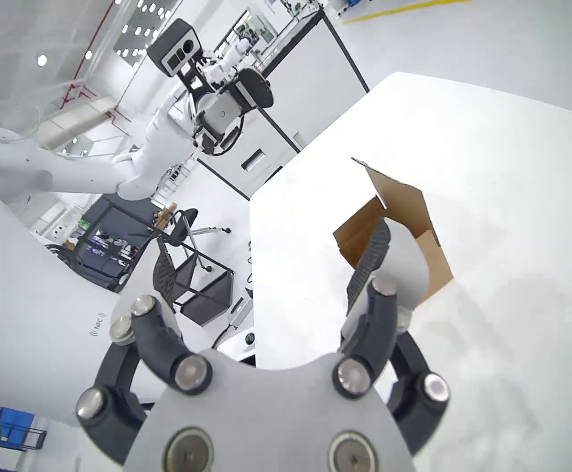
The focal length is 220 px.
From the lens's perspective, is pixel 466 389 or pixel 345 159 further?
pixel 345 159

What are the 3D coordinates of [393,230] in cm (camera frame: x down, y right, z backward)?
(0.2, 4.9, -9.1)

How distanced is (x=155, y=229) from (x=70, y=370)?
4.594ft

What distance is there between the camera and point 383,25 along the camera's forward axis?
7.025 feet

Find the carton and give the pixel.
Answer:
(401, 201)

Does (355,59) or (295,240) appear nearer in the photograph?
(295,240)

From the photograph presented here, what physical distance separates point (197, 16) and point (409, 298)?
23.123 ft

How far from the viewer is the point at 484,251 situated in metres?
0.236

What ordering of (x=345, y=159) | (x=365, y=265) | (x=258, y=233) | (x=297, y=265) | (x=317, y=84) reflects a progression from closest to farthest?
(x=365, y=265) < (x=297, y=265) < (x=345, y=159) < (x=258, y=233) < (x=317, y=84)

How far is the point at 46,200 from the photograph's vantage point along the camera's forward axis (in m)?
4.582

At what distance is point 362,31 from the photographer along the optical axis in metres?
2.428

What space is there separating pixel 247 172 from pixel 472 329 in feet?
3.122

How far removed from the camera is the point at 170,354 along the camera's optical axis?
6.3 centimetres

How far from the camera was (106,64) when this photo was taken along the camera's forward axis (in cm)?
485.7

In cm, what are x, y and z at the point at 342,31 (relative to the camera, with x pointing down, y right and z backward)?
(-274.4, 89.8, -288.9)

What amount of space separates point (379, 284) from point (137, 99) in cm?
704.2

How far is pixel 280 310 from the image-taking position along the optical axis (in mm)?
406

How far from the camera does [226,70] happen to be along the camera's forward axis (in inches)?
62.73
